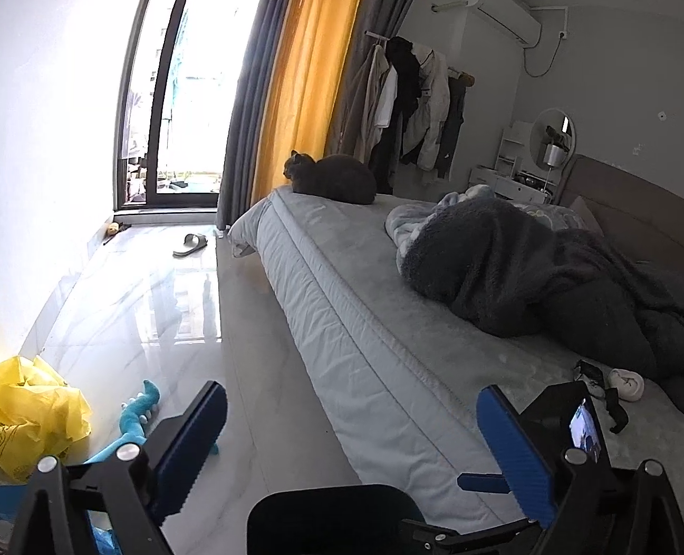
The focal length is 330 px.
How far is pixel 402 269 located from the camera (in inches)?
21.23

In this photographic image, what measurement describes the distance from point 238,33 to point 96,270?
5.437 feet

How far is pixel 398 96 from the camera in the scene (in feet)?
5.419

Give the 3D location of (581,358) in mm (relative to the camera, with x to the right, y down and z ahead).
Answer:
(435, 140, 456)

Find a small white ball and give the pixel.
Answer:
(627,383)

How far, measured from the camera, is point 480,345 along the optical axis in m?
0.425

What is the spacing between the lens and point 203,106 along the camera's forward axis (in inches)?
69.80

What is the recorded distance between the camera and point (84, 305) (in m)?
0.972

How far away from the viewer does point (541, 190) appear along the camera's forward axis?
2.060m

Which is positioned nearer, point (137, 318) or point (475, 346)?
point (475, 346)

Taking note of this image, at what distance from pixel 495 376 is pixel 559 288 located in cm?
18.9

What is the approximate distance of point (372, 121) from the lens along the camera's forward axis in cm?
170.8

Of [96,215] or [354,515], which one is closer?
[354,515]

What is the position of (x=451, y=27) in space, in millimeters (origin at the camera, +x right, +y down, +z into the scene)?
(837, -1987, 1876)

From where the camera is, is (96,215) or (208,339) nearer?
(208,339)

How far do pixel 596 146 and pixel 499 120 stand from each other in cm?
92.5

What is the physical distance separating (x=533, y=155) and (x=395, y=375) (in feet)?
8.682

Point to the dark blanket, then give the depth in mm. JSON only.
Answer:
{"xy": [564, 285], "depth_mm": 418}

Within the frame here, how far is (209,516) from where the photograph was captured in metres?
0.478
